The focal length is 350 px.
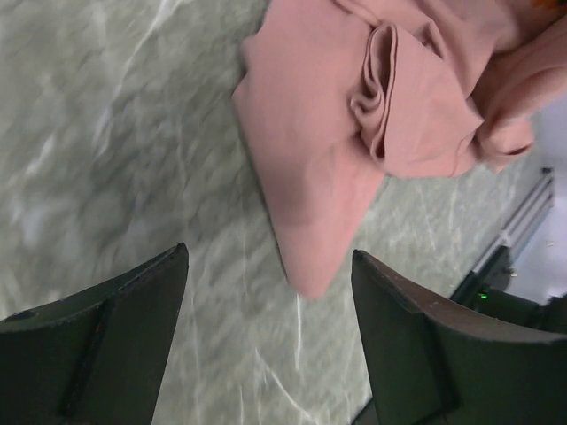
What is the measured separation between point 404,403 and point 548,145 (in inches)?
23.93

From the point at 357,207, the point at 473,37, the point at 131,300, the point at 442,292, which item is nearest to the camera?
the point at 131,300

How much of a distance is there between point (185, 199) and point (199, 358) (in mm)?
95

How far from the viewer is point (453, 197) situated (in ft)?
1.197

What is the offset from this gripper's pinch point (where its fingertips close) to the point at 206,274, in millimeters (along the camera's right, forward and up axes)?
(-37, 48, -17)

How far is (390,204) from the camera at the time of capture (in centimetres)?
29.6

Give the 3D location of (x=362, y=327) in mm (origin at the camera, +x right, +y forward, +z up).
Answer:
(30, 130, -42)

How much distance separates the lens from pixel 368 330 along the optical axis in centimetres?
12.0

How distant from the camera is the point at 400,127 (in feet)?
0.710

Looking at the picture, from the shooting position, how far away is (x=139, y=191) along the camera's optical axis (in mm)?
167

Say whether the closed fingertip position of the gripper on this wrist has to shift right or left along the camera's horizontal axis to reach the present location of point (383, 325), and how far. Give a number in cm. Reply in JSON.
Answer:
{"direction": "right", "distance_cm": 3.6}

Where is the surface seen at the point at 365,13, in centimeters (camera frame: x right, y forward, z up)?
(4.9, 20.3, 11.9)

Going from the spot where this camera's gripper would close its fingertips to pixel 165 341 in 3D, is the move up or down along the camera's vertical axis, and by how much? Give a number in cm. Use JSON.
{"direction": "down", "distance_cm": 2.8}

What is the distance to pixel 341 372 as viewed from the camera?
0.293 meters

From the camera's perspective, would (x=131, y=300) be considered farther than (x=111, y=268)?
No

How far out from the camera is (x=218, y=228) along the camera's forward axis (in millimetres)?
197

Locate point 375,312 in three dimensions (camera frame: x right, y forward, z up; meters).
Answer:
(0.030, 0.113, -0.032)

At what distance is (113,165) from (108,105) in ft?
0.086

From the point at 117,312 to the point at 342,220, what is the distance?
15.9cm

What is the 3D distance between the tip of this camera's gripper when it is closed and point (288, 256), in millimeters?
75

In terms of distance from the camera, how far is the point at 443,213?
35.7 cm

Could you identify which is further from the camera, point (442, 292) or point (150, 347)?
point (442, 292)

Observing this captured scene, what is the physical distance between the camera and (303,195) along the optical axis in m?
0.199

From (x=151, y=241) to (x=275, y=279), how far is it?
88mm

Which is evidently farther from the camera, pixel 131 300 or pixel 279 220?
pixel 279 220

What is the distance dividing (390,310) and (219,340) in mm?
142

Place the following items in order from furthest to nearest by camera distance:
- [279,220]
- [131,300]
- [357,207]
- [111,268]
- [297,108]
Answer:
[357,207]
[279,220]
[297,108]
[111,268]
[131,300]
